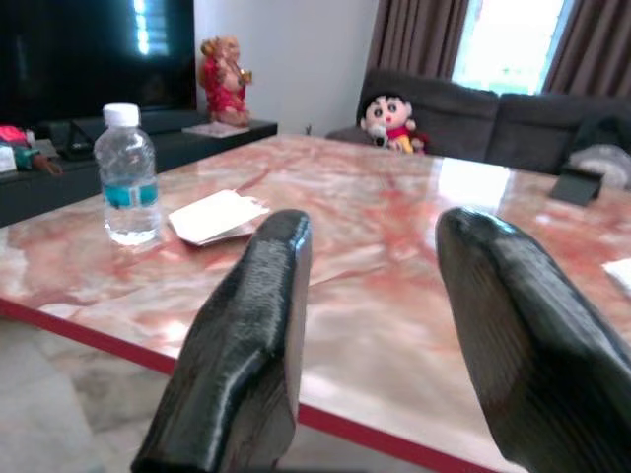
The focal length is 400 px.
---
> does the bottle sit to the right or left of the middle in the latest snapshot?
left
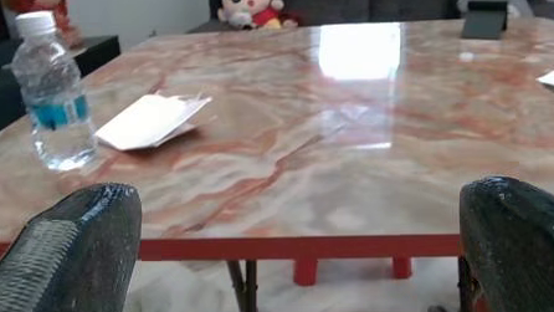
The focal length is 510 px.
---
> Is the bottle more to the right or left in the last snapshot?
left
